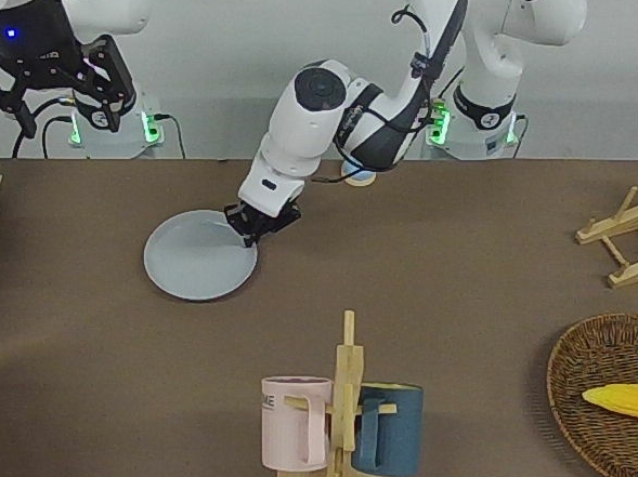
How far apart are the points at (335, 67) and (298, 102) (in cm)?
11.3
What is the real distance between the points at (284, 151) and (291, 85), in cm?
9.1
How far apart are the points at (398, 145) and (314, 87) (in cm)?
15.1
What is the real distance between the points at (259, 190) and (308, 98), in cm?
15.1
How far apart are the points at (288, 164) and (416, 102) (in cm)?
19.4
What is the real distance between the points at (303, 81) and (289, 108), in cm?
3.8
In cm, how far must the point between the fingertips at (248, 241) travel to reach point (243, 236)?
2.4
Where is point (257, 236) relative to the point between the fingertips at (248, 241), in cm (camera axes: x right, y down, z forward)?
1.7, -0.7, -2.7
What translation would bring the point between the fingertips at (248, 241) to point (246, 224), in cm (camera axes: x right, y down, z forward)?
0.0, -2.6, -4.8
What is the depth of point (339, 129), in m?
0.93
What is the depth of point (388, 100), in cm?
92.5
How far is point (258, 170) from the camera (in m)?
0.93
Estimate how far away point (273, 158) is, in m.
0.92
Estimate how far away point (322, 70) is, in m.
0.86
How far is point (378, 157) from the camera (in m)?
0.93
